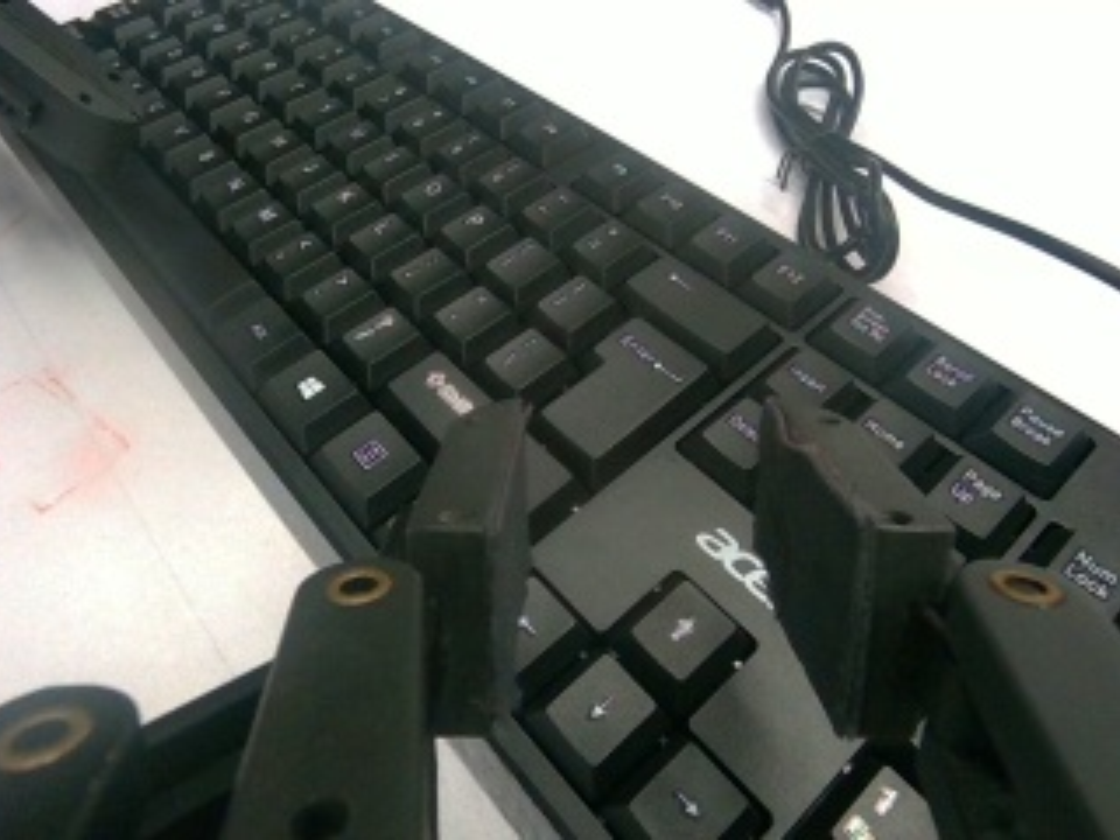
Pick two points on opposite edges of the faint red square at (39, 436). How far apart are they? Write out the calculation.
True size ≈ 2.5 cm
Opposite edges: (1, 480), (75, 396)
Apparent size = √((75 − 1)² + (480 − 396)²) = 112 px
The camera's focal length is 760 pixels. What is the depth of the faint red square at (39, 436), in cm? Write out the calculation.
Distance from the camera = focal length × true size ÷ apparent size = 760 × 2.5 ÷ 112 = 17.0 cm
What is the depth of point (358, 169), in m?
0.21
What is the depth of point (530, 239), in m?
0.19
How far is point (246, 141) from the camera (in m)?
0.22
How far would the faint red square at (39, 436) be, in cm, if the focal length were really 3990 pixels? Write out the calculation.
Distance from the camera = focal length × true size ÷ apparent size = 3990 × 2.5 ÷ 112 = 89.1 cm
